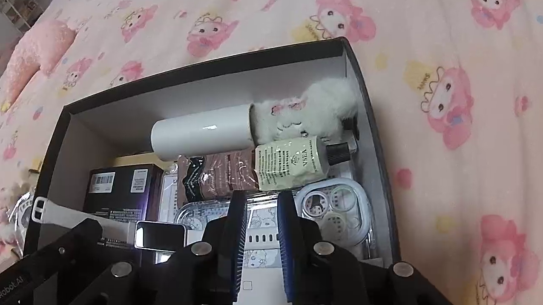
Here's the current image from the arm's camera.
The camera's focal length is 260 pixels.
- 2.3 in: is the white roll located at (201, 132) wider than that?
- No
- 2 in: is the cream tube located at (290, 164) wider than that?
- No
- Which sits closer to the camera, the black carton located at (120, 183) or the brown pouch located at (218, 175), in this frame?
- The brown pouch
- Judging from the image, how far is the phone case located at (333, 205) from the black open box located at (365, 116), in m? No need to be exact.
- 0.06 m
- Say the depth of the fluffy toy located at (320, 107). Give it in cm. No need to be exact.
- 20 cm
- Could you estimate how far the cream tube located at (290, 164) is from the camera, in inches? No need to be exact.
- 7 in
